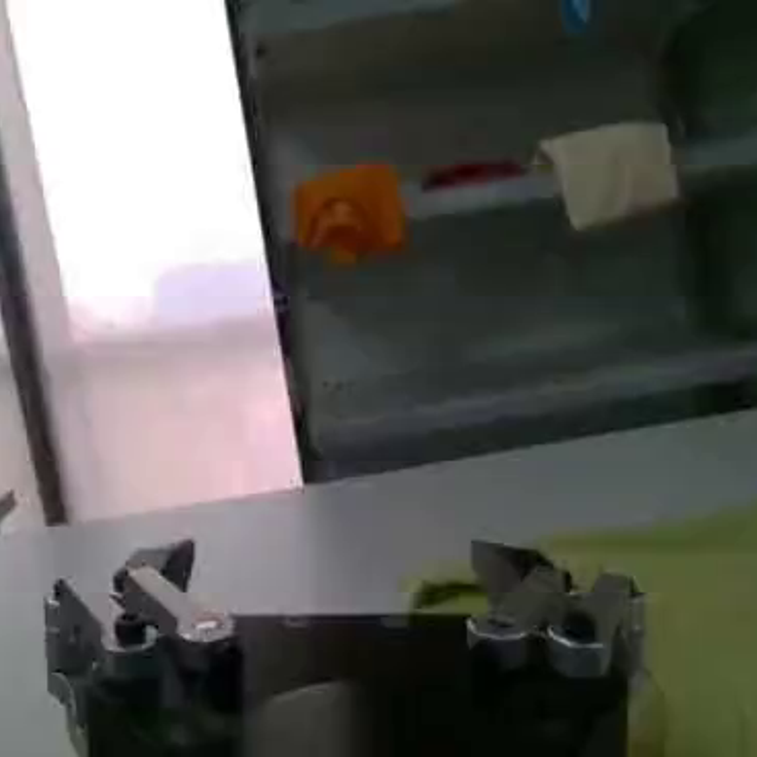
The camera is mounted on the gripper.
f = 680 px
Edge to edge, how wide is the fabric seen at <611, 161> in inches? Leave out the unit.
=> 7.6
